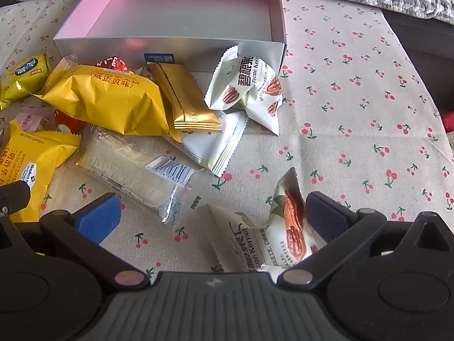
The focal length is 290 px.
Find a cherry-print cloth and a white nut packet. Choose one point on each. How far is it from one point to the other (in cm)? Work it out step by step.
Cherry-print cloth: pixel (363, 136), depth ~ 24.5 cm
White nut packet: pixel (246, 81), depth ~ 22.3 cm
Gap across the image ~ 12.5 cm
Depth gap = 24.5 - 22.3 = 2.2 cm
Straight-line distance = sqrt(gap across the image**2 + depth gap**2) = sqrt(12.5**2 + 2.2**2) = 12.7 cm
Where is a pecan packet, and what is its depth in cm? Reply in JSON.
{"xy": [244, 245], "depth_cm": 15.5}
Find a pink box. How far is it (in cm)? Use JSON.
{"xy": [184, 11], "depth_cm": 36.4}
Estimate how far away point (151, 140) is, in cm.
24.8
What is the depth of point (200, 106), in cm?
22.9
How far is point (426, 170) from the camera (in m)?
0.219
